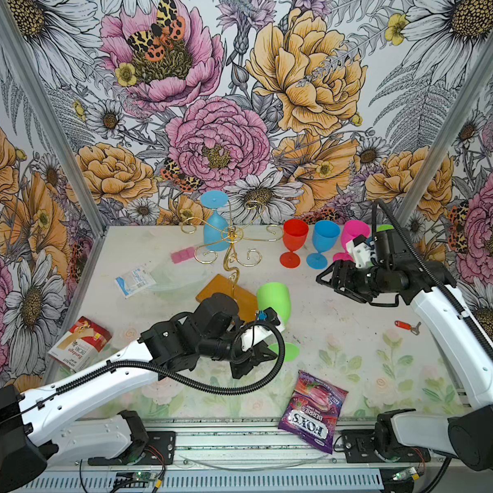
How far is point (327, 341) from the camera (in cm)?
94.2
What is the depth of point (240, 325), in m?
0.643
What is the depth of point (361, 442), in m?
0.757
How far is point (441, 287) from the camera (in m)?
0.508
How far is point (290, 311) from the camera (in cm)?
74.3
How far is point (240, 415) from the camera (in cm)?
80.6
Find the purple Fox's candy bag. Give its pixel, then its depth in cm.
(311, 413), 78.6 cm
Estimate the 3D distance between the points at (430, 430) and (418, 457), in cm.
27.0
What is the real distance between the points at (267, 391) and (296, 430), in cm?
11.9
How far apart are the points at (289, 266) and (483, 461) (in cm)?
76.1
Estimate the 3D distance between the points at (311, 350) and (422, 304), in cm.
46.5
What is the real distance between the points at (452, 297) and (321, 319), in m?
0.519
